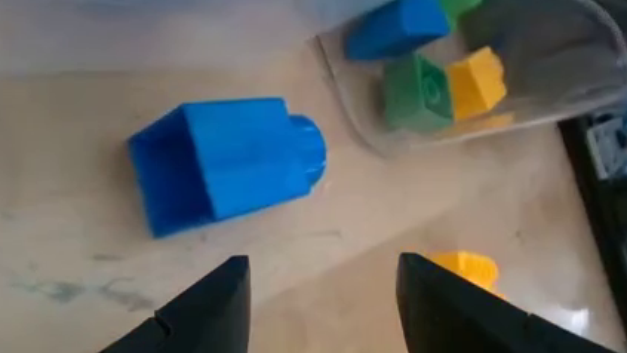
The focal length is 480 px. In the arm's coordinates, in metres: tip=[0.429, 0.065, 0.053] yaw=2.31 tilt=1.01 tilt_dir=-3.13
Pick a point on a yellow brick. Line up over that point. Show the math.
Yellow brick: at (475, 74)
Going straight down, the gripper lands at: (188, 290)
Gap right in the picture ≈ 0.145 m
Gap up in the picture ≈ 0.121 m
Picture right, in the arm's axes = (cos(yaw), sin(yaw)) = (cos(2.31), sin(2.31)) = (-0.674, 0.739)
Picture up, in the arm's axes = (-sin(yaw), cos(yaw)) = (-0.739, -0.674)
Move = gap right × picture right + gap up × picture up = 0.145 × (-0.674, 0.739) + 0.121 × (-0.739, -0.674) = (-0.187, 0.026) m
New position = tip + move = (0.429, 0.065) + (-0.187, 0.026) = (0.242, 0.091) m
Length of the move = √((-0.187)² + 0.026²) = 0.189 m
Lined up before the move (within 0.02 m)? 0.189 ≥ 0.02, so no
